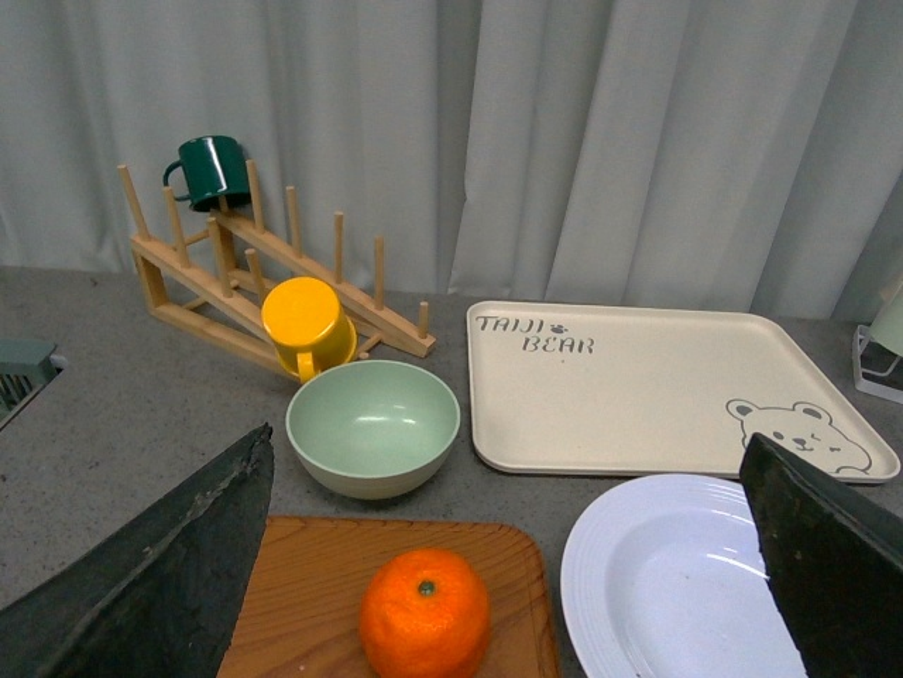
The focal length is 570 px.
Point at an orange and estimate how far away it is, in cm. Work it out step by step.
Location: (423, 613)
Opposite edges: (360, 612), (490, 612)
Size in pixels = 490 - 360 = 130 px
Actual size: about 7.1 cm
Depth = focal length * actual size / size in pixels = 570 * 7.1 / 130 = 31.1 cm
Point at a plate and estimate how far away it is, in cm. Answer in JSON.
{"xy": [675, 593], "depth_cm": 39.2}
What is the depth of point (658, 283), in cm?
71.9
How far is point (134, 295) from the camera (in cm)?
69.8
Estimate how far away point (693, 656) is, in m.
0.355
